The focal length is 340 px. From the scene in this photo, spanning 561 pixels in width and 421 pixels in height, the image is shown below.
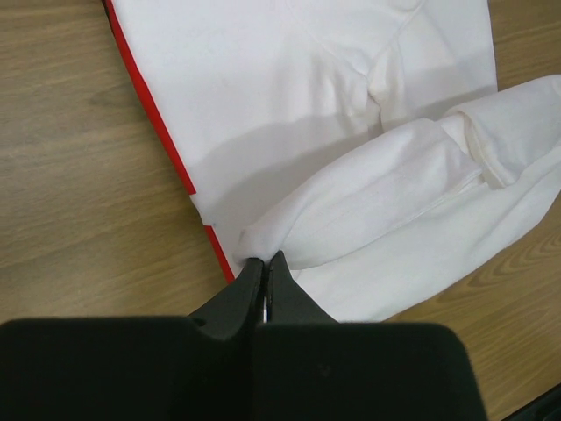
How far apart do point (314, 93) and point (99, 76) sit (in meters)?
0.12

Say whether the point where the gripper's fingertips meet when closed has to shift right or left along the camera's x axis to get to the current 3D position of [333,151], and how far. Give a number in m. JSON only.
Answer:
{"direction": "right", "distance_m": 0.040}

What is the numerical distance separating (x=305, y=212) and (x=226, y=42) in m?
0.11

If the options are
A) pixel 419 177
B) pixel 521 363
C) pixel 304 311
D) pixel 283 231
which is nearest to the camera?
pixel 304 311

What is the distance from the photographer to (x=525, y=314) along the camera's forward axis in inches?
13.52

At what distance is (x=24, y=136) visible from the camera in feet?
0.54

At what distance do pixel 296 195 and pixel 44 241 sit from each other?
0.14 metres

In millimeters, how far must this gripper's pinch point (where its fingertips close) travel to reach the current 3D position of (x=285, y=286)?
49

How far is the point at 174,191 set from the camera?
0.20m

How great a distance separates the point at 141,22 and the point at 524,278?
1.243ft

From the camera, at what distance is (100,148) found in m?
0.18

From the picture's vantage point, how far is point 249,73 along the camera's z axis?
19.7cm

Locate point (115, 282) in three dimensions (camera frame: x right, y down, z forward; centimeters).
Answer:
(-9.7, 3.9, 19.7)

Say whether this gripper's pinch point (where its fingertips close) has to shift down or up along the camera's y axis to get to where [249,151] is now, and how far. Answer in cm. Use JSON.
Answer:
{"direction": "up", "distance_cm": 5.7}

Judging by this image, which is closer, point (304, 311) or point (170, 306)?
point (304, 311)

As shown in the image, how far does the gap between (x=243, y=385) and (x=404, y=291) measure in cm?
22.0

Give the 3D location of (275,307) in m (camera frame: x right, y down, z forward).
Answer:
(-0.002, 0.023, 0.085)

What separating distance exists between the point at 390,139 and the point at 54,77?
16.8 centimetres

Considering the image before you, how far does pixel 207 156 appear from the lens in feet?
0.64

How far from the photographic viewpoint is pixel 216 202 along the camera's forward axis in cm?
20.2

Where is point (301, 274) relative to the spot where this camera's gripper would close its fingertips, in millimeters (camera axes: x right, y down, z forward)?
(19, 20, 71)

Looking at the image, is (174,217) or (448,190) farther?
(174,217)

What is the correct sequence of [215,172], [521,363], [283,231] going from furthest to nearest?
1. [521,363]
2. [215,172]
3. [283,231]

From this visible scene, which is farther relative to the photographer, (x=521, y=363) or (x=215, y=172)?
(x=521, y=363)

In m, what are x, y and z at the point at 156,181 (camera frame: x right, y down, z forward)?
(-0.071, -0.019, 0.192)

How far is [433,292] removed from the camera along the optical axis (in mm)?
265

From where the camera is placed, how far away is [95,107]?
174 mm
